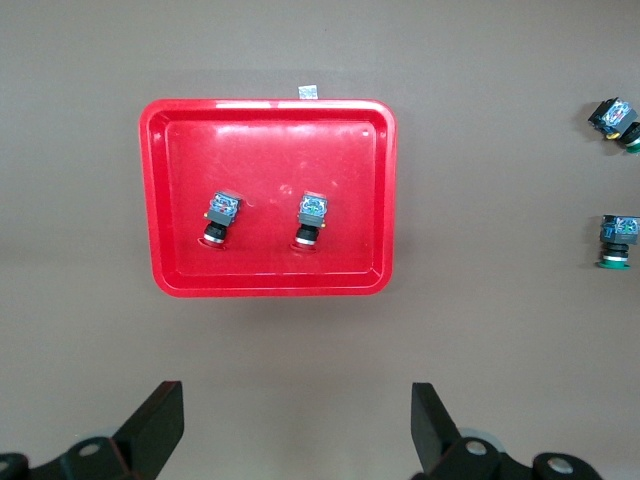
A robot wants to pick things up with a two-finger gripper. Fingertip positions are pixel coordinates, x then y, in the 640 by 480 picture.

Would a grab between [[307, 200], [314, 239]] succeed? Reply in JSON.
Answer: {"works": false, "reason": "too_narrow"}

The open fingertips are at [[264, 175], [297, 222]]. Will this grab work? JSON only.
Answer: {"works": false, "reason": "finger_hits_object"}

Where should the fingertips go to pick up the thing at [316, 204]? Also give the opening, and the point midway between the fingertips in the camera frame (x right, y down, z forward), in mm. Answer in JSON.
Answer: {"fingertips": [[291, 217], [331, 223]], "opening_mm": 56, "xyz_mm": [-16, -33, 543]}

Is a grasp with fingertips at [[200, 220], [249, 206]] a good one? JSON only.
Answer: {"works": true}

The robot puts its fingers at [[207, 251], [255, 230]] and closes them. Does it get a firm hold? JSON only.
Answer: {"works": false, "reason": "slips"}

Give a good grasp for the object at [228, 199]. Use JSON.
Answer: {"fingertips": [[199, 210], [239, 229]]}

